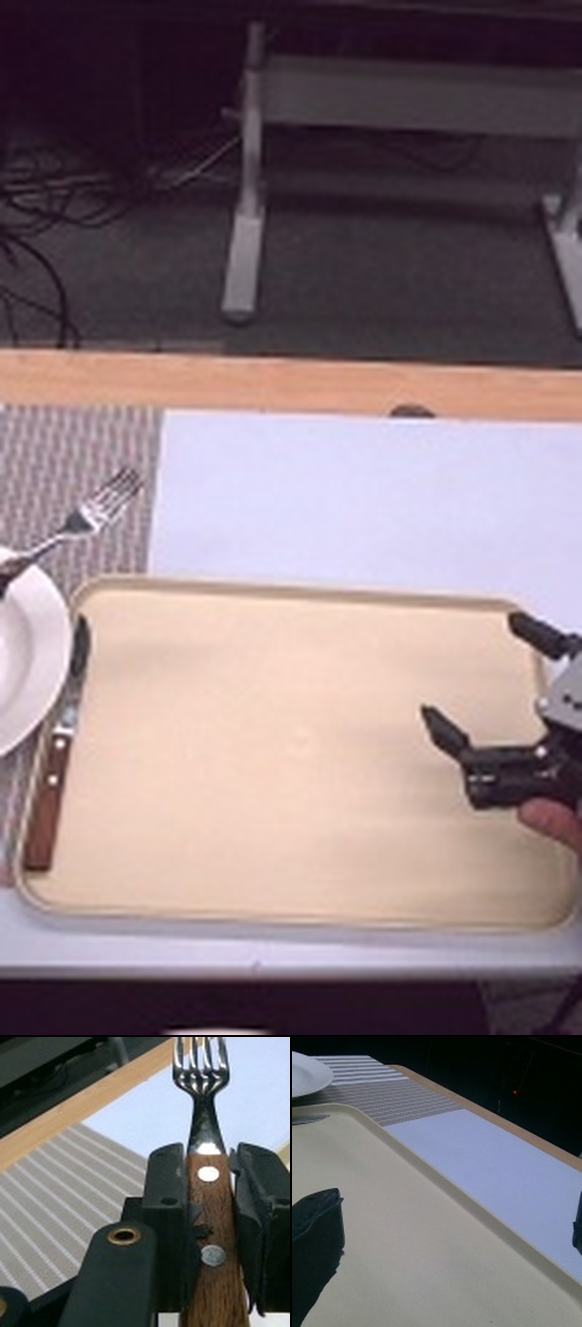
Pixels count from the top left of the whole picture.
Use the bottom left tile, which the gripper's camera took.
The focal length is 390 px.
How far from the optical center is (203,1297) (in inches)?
3.31

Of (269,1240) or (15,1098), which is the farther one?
(15,1098)

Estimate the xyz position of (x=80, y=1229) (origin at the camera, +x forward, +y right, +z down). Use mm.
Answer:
(290, -46, 36)

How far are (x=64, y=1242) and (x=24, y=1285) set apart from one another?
0.04m

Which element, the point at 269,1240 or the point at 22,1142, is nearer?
the point at 269,1240

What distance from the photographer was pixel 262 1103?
35.1 centimetres

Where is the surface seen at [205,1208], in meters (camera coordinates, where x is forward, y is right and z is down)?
(0.101, 0.016, 0.007)

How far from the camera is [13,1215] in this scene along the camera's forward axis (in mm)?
324

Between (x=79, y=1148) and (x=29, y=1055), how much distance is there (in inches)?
59.16

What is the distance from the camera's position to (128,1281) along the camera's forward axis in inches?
2.52

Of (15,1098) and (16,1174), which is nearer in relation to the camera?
(16,1174)

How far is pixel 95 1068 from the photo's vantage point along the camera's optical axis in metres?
2.01

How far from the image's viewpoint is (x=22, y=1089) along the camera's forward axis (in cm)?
186.7

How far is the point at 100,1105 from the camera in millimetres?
452

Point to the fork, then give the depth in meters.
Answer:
(203,1114), 0.141 meters

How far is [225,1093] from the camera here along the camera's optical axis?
1.250 ft

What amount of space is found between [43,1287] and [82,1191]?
92mm

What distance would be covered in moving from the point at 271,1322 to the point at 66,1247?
16.0cm
